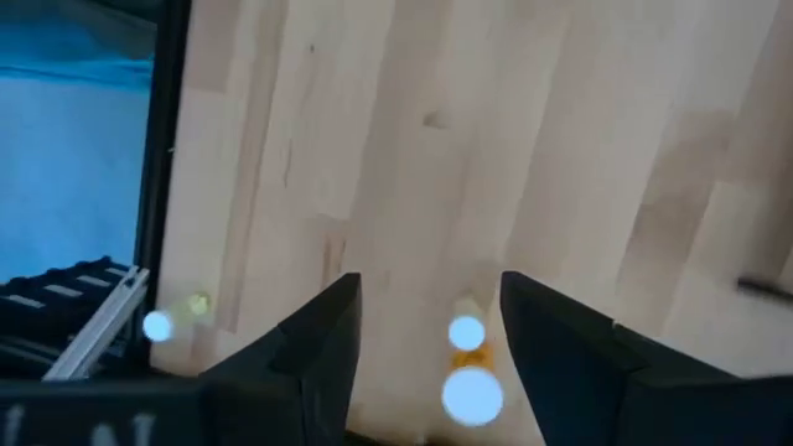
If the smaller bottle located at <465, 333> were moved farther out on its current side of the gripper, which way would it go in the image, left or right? Right.
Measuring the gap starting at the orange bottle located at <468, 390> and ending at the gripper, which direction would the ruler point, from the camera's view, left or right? Left.
